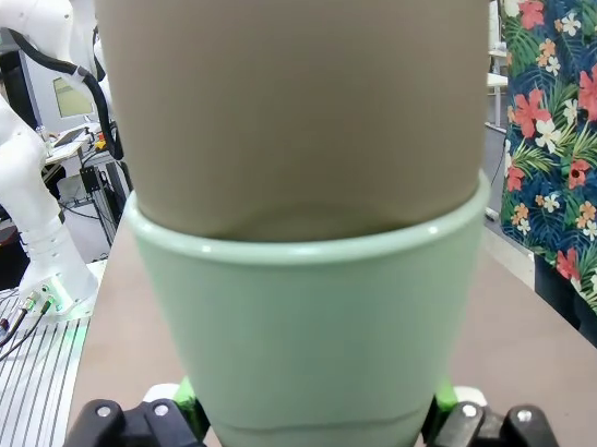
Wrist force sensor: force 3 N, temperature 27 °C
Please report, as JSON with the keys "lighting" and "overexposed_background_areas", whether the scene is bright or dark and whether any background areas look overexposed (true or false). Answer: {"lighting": "bright", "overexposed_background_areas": true}
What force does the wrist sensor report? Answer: The wrist sensor reports a force of 3 N.
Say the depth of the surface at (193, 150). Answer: Around 5.5 centimeters.
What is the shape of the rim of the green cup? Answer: Round, with a rolled lip
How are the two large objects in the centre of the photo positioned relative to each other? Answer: The brownish object is resting inside the mouth of the pale green cup.
